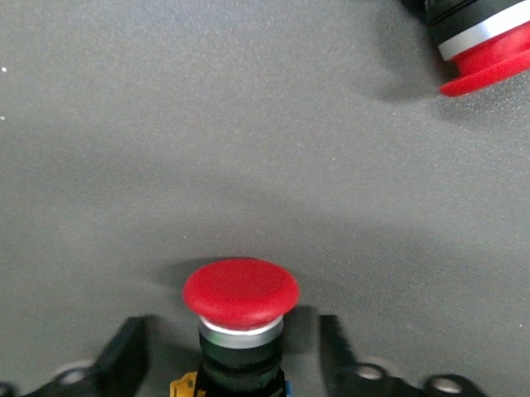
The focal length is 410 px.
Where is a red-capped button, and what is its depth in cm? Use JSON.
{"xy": [238, 303], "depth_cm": 12.5}
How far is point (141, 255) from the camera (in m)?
0.154
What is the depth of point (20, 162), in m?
0.147
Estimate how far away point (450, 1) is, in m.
0.115
